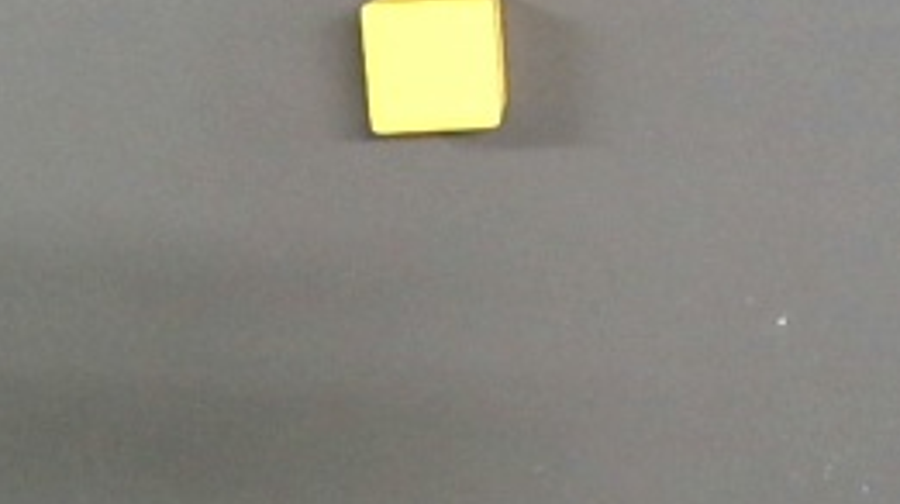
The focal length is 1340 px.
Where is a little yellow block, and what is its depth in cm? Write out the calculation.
Position in the image: (436, 81)
Endpoints: (365, 66), (500, 58)
Size in pixels = √((500 - 365)² + (66 - 58)²) = 135 px
Physical size ≈ 5.0 cm
Depth = focal length · physical size / size in pixels = 1340 · 5.0 / 135 = 49.6 cm
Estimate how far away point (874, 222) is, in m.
0.56
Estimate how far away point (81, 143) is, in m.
0.56
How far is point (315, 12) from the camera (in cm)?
54.8
